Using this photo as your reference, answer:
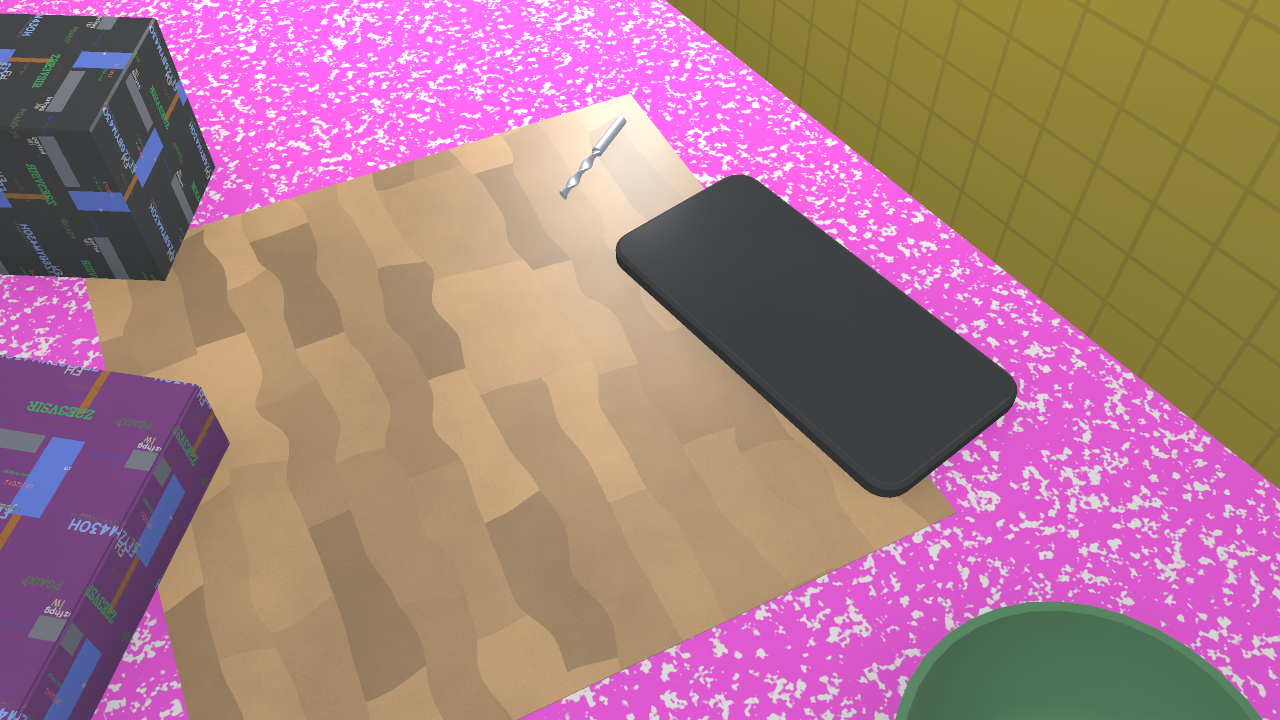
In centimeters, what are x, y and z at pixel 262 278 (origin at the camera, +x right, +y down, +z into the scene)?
(-15.5, -3.3, 44.4)

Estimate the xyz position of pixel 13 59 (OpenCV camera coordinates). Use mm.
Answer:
(-236, -113, 408)

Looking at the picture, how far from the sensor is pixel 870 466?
0.377 m

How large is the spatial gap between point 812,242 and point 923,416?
9.3cm

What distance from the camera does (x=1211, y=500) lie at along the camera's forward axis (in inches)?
14.92

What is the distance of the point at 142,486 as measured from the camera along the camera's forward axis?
0.342 metres

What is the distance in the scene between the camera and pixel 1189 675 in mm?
313

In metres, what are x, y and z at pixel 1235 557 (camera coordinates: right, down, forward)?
(0.200, 0.066, 0.365)

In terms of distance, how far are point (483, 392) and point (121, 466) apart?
12.5 cm

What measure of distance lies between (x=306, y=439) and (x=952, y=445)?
0.232 meters

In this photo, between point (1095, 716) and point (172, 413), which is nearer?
point (1095, 716)

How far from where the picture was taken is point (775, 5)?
39.02 inches

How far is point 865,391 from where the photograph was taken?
0.398 metres

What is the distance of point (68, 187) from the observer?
404 millimetres

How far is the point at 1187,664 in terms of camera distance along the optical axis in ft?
1.026

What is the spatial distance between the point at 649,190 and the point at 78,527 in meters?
0.261

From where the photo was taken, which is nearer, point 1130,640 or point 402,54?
point 1130,640

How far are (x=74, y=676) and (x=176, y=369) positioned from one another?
5.19 inches

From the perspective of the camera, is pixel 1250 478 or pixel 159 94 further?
pixel 159 94

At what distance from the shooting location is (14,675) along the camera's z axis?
0.992ft

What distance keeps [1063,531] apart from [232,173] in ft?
1.228

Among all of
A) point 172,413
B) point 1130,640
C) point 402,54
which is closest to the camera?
point 1130,640

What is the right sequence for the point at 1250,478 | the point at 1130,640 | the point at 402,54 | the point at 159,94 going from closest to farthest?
the point at 1130,640
the point at 1250,478
the point at 159,94
the point at 402,54
